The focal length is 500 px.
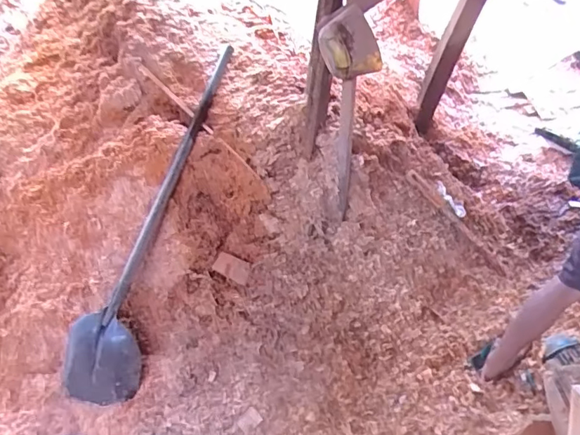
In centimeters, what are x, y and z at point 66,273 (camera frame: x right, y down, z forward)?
(-78.7, 19.7, 175.4)

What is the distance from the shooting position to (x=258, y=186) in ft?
5.721

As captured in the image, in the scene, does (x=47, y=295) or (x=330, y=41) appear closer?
(x=330, y=41)

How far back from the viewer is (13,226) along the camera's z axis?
1.858 metres

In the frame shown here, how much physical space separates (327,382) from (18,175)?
4.576 feet

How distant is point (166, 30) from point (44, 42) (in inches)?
23.78

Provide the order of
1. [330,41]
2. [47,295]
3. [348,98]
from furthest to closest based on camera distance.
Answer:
1. [348,98]
2. [47,295]
3. [330,41]

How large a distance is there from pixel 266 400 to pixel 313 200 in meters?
0.682

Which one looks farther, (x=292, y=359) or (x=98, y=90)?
(x=98, y=90)

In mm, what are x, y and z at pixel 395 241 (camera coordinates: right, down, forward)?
(408, 93, 1922)

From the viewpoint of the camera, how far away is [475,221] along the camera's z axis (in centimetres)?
222.3

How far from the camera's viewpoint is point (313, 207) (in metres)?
1.749

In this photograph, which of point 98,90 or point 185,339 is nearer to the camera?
point 185,339

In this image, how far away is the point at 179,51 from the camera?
1.875 m

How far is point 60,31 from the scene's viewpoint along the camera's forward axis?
2058 mm

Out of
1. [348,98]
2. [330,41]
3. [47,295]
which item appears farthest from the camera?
[348,98]

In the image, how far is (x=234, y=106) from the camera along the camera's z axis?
1.834 m

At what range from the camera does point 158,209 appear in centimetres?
172.9

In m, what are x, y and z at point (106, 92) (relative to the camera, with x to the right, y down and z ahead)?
(-0.689, -0.470, 1.870)

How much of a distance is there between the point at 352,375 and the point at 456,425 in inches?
13.70

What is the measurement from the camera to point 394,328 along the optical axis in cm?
175.4

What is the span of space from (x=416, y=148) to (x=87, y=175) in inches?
54.69

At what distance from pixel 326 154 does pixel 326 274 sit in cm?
42.3
